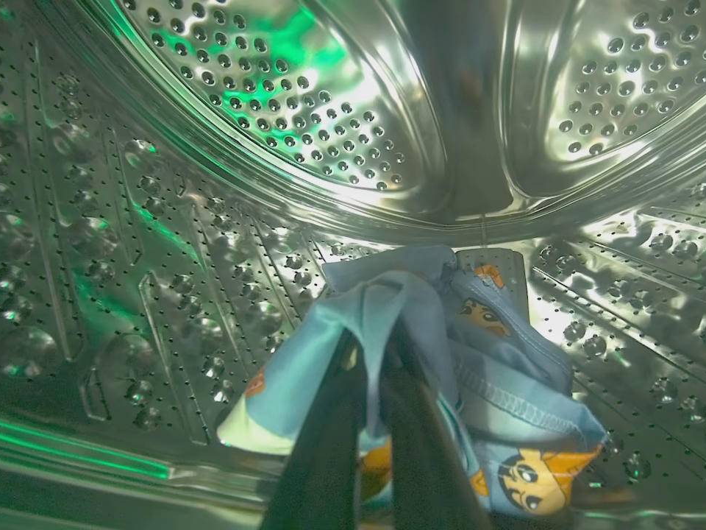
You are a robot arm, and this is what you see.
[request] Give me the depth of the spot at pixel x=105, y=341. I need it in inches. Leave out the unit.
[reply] 9.0
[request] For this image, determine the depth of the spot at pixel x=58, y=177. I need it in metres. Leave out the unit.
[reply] 0.238
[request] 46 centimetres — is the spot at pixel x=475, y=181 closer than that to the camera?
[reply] yes
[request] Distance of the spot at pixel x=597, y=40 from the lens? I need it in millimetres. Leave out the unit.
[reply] 209
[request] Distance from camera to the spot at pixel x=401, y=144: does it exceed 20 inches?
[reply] no
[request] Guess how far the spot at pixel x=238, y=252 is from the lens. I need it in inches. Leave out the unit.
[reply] 12.2
